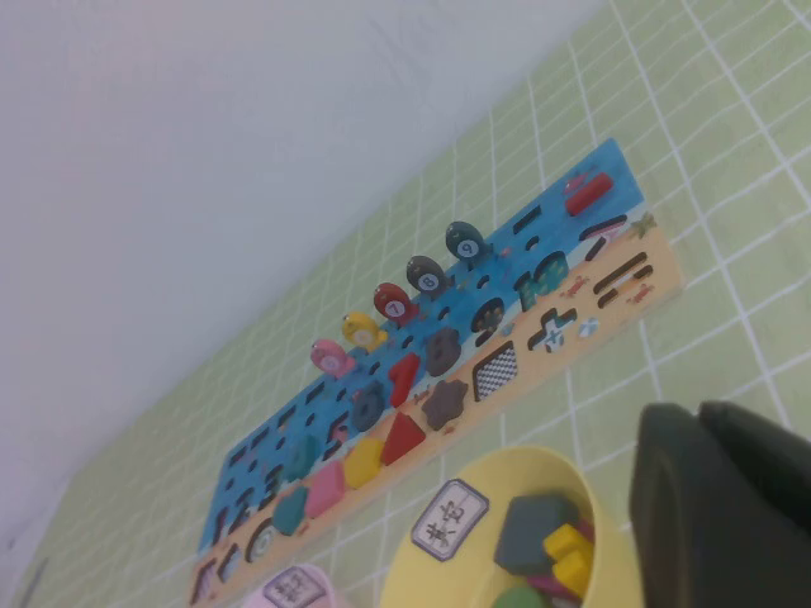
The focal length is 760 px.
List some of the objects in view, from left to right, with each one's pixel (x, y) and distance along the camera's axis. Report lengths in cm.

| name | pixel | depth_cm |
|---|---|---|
| blue wooden puzzle board | [251, 474] | 68.6 |
| green block | [288, 514] | 57.5 |
| pink duck toy | [327, 355] | 64.8 |
| yellow duck toy | [359, 328] | 63.0 |
| yellow block | [363, 464] | 52.6 |
| red wooden triangle | [404, 433] | 51.1 |
| dark gray block | [445, 403] | 49.7 |
| yellow round bowl | [470, 579] | 37.9 |
| dark gray block | [530, 519] | 34.3 |
| yellow block | [567, 538] | 31.5 |
| yellow block | [573, 571] | 30.4 |

